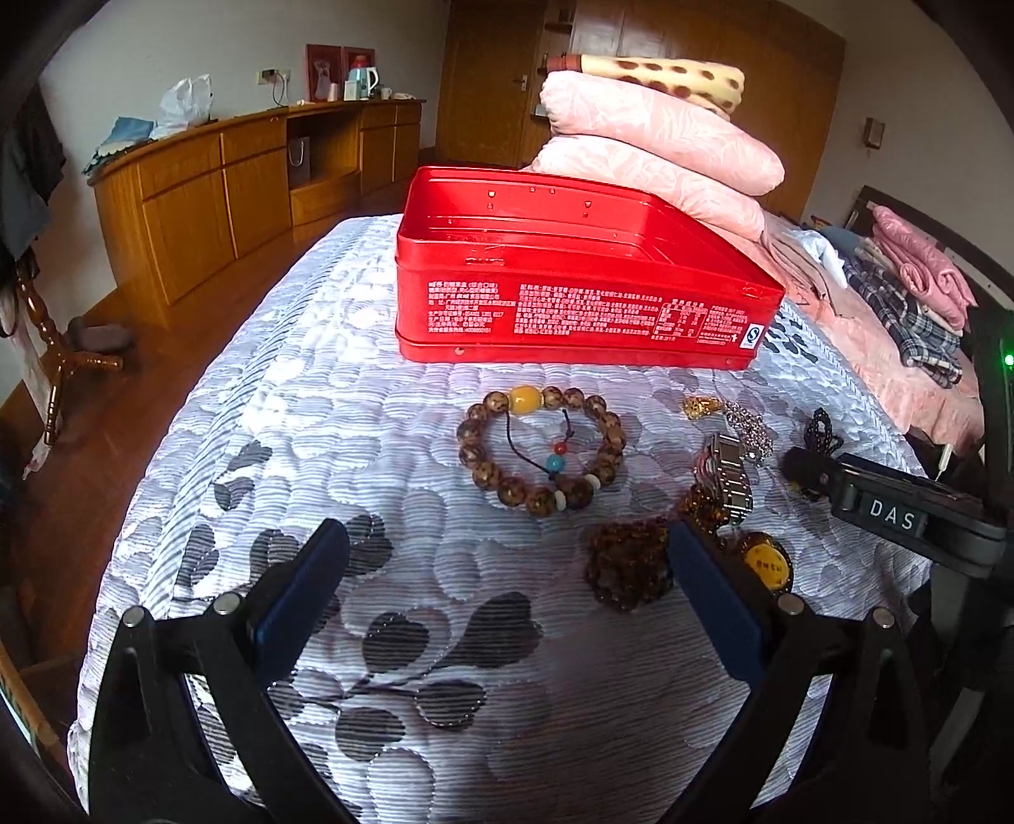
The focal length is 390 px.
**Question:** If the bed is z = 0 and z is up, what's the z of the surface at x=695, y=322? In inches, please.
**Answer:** 1.4 inches

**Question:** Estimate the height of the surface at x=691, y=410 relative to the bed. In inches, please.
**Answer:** 0.0 inches

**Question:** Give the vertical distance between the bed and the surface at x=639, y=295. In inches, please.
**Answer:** 1.9 inches

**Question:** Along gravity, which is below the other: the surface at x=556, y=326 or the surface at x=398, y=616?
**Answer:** the surface at x=398, y=616

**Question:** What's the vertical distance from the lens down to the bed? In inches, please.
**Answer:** 5.1 inches

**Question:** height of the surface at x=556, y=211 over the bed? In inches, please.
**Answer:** 1.2 inches

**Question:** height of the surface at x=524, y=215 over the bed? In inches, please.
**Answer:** 0.8 inches

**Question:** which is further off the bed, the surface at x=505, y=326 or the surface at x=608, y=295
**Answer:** the surface at x=608, y=295

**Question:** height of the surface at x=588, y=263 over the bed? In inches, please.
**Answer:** 2.5 inches

